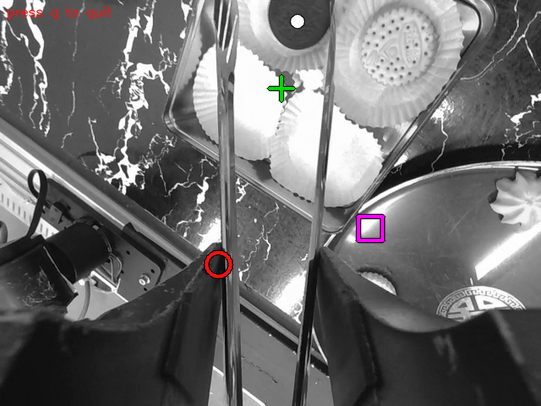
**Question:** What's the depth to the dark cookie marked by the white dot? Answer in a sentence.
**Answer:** In this image, the depth of the dark cookie marked by the white dot is roughly 0.237 m.

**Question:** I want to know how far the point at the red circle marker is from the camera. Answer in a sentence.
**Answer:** The distance from the camera to the point at the red circle marker is 0.122 m.

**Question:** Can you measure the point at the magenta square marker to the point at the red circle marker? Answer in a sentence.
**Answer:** The Euclidean distance from the point at the magenta square marker to the point at the red circle marker measures 0.200 m.

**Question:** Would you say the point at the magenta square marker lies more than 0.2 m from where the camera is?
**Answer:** yes

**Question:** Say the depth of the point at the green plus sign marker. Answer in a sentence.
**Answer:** The point at the green plus sign marker lies at roughly 0.248 m from the camera.

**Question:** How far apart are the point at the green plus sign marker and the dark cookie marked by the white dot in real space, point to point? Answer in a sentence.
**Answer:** A string stretched from the point at the green plus sign marker to the dark cookie marked by the white dot would measure 0.048 m.

